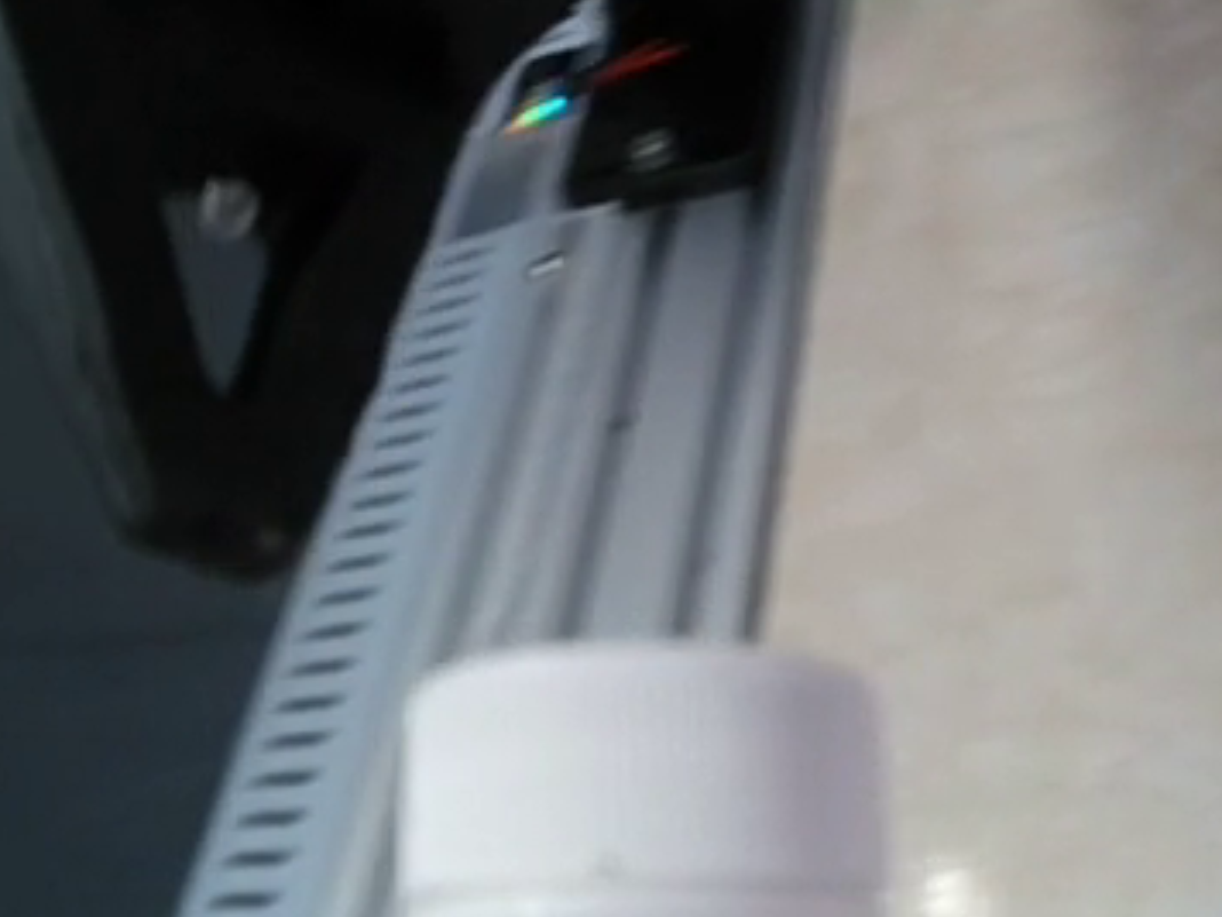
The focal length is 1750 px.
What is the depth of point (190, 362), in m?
0.137
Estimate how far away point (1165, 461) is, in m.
0.365
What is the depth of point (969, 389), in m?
0.406
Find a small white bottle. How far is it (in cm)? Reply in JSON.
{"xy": [636, 822], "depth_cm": 8.0}
